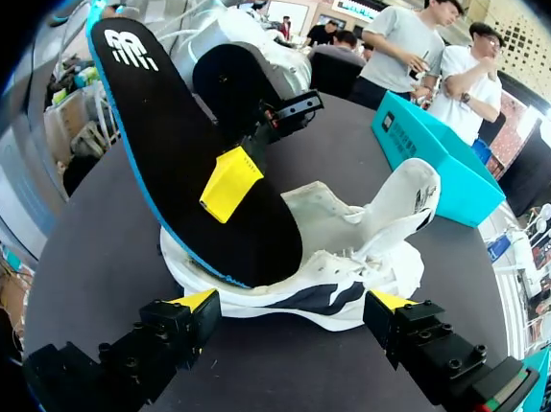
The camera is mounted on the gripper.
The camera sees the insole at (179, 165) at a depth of 9.7 centimeters.
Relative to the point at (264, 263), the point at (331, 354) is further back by 2.6 centimeters.
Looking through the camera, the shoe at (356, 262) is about 13.1 centimeters away.
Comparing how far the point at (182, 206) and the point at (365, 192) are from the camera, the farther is the point at (365, 192).
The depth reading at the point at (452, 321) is 18.9 centimeters.
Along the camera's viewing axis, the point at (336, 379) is 14.5 centimeters out.
